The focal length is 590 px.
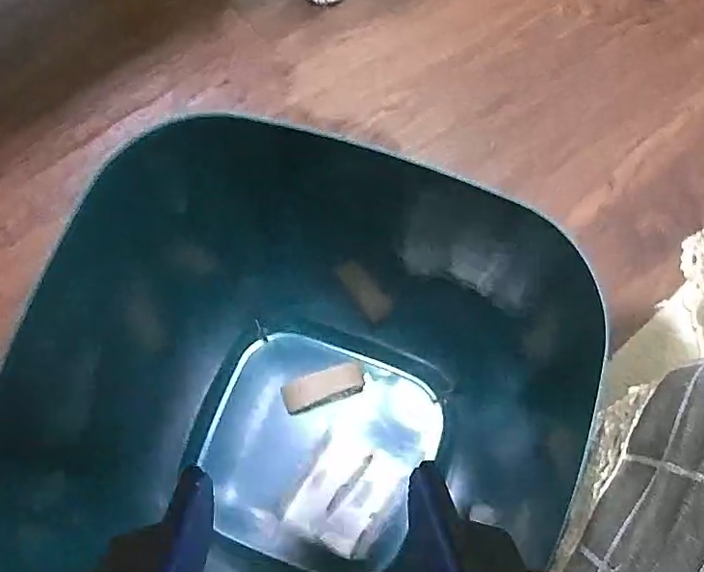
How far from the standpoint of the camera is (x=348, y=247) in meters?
0.34

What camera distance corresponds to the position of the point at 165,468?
41.7cm

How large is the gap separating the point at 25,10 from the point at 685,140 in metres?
0.84

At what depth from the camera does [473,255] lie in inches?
11.09

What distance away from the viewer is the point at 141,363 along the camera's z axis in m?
0.34

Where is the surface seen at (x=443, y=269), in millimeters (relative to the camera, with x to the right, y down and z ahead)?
(48, -9, 310)

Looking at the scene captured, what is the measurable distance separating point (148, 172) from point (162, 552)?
208 millimetres

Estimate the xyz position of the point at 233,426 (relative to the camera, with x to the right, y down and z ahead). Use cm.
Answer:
(-9.7, 11.5, 47.1)

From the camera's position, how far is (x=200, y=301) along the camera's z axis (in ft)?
1.31

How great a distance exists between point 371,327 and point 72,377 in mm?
260

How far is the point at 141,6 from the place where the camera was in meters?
0.64

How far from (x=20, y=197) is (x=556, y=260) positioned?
54.3cm

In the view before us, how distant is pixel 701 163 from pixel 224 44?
54.9 centimetres

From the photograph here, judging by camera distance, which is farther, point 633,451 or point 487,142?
point 487,142

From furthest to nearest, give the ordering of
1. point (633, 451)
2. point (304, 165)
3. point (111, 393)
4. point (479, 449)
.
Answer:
point (479, 449), point (111, 393), point (304, 165), point (633, 451)

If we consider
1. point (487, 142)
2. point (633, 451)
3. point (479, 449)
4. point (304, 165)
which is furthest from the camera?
point (487, 142)

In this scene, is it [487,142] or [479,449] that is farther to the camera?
[487,142]

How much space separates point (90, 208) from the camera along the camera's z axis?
235 millimetres

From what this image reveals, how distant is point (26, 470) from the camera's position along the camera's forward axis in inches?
9.05

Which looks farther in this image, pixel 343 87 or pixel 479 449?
pixel 343 87

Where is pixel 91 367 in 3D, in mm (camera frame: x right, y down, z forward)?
(-132, 40, 277)

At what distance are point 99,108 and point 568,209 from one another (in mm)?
501

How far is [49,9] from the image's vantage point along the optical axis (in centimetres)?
64.4
